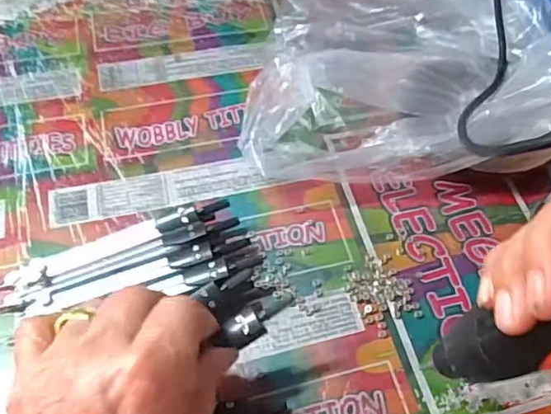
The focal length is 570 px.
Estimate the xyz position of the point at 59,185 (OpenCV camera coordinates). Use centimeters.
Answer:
(-12.7, -1.0, 38.1)

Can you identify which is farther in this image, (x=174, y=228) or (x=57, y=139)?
(x=57, y=139)

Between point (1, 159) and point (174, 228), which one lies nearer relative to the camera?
point (174, 228)

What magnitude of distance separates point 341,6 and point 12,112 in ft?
0.813

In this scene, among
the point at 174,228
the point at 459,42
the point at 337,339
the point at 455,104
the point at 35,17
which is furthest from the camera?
the point at 35,17

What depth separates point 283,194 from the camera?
365mm

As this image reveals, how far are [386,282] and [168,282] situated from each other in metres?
0.117

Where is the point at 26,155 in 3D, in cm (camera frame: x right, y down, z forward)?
(-15.1, -2.9, 40.0)

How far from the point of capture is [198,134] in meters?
0.403

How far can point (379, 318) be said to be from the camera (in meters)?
0.302

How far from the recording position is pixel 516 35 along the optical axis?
41.7cm

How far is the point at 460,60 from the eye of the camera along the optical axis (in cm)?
41.2

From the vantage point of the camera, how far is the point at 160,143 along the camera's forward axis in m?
0.402

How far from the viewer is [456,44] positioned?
1.435ft

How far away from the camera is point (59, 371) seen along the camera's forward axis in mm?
200

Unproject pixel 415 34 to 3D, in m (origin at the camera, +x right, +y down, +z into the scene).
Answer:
(0.111, -0.133, 0.449)

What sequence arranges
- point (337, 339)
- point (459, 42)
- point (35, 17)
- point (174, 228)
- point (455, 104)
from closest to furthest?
point (337, 339), point (174, 228), point (455, 104), point (459, 42), point (35, 17)

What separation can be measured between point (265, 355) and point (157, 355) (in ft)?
0.334

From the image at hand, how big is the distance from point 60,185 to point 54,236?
0.038 meters

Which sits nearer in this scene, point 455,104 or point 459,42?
point 455,104

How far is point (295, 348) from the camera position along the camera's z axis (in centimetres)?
29.6

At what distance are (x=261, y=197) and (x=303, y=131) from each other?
62mm

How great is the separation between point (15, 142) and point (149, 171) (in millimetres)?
89
